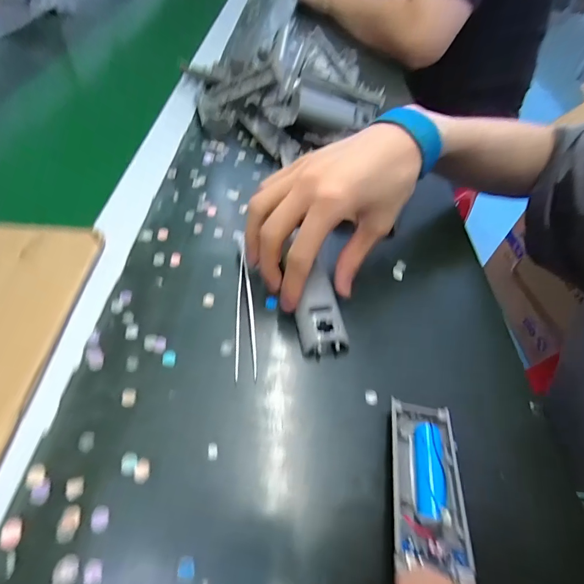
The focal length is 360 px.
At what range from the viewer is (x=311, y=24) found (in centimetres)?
76.3

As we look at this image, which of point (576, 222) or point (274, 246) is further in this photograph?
point (576, 222)

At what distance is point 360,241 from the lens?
262 mm

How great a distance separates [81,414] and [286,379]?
0.123 metres

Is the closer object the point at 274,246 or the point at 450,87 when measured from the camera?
the point at 274,246

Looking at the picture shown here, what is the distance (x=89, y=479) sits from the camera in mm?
191

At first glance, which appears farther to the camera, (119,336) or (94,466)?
(119,336)

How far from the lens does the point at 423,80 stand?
663mm

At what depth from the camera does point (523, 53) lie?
75.5 cm

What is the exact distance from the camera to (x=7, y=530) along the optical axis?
17.3 cm

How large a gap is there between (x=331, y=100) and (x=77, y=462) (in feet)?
1.369

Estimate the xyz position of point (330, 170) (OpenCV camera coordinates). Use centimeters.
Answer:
(2.5, -7.9, 23.5)

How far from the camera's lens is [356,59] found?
0.568m

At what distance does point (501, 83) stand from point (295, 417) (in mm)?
899

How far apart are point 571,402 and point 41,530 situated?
32.8 centimetres

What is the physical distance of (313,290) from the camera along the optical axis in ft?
0.901

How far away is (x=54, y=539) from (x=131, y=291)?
0.499 feet

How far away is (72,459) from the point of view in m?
0.196

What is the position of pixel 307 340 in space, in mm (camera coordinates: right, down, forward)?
(10, 33, 249)

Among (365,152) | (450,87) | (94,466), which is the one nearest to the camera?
(94,466)

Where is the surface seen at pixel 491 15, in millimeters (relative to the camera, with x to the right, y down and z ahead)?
(333, -462, 609)

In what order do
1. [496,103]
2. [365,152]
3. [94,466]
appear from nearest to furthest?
1. [94,466]
2. [365,152]
3. [496,103]

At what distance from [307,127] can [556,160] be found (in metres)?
0.246
